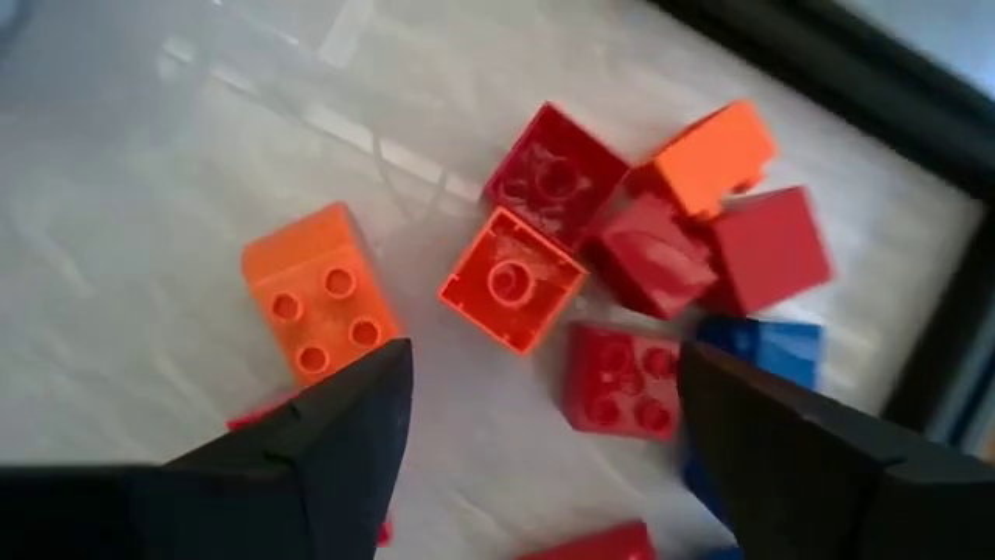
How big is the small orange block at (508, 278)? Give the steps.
Actual size ≈ 3.1 cm
Edges: (468, 250), (557, 313)
Size in pixels = √((557 - 468)² + (313 - 250)²) = 109 px
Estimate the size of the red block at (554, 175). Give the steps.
Actual size ≈ 3.1 cm
Edges: (512, 147), (602, 207)
Size in pixels = √((602 - 512)² + (207 - 147)²) = 108 px
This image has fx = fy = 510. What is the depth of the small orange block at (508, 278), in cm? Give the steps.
Depth = focal length × actual size / size in pixels = 510 × 3.1 / 109 = 14.5 cm
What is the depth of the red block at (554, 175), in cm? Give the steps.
Depth = focal length × actual size / size in pixels = 510 × 3.1 / 108 = 14.6 cm
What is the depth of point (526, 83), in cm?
16.5
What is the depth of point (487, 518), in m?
0.17
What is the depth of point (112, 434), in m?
0.16
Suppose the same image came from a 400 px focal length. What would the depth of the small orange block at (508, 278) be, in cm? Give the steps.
Depth = focal length × actual size / size in pixels = 400 × 3.1 / 109 = 11.4 cm
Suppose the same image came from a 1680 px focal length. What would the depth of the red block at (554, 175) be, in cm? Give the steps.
Depth = focal length × actual size / size in pixels = 1680 × 3.1 / 108 = 48.2 cm
